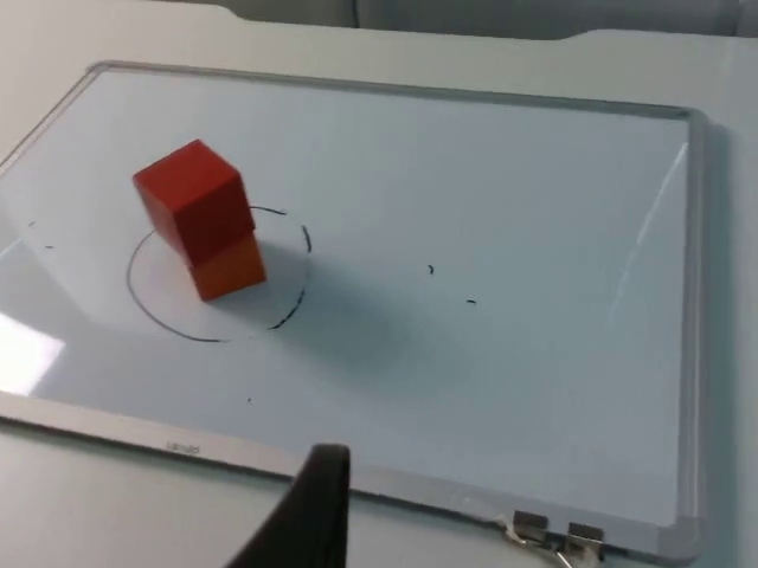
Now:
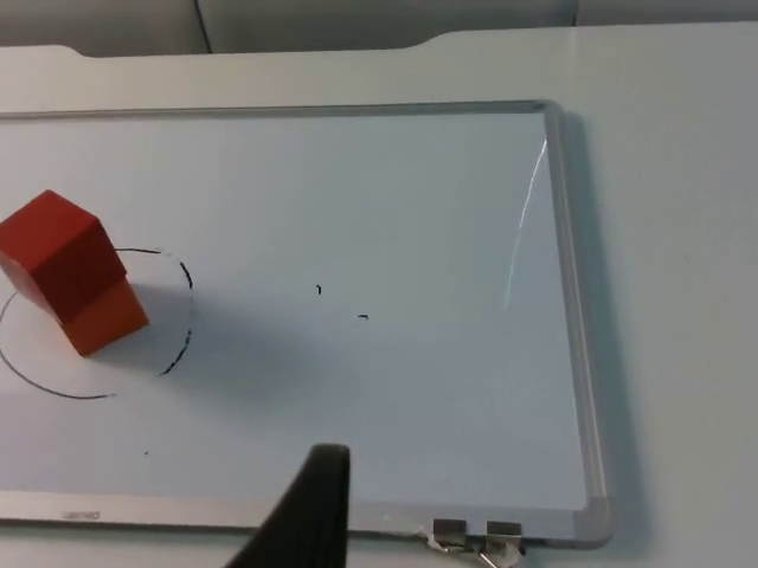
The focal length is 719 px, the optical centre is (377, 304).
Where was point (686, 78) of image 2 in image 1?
out of view
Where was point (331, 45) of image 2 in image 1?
[474, 30]
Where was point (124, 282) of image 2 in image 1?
[252, 237]
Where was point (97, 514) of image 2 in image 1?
[197, 449]
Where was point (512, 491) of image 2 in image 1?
[598, 497]
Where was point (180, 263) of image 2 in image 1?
[302, 226]
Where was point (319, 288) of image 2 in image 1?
[431, 268]
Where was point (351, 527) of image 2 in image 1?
[430, 503]
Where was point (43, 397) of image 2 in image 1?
[164, 332]
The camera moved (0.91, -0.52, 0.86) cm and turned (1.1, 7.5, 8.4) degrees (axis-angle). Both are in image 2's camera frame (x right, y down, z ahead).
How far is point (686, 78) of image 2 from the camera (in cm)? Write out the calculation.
Match in image 1: out of view, so can't triangulate
Depth ≈ 64.7 cm
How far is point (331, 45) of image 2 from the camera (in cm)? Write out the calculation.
Match in image 1: (474, 30)
Lens distortion: small
Without the rotation = (474, 30) rotated by (-1.1, -7.5, -8.4) degrees = (340, 43)
Shift in x = 340 - 331 = 9 px, too small to triangulate
Depth ≈ 79.8 cm
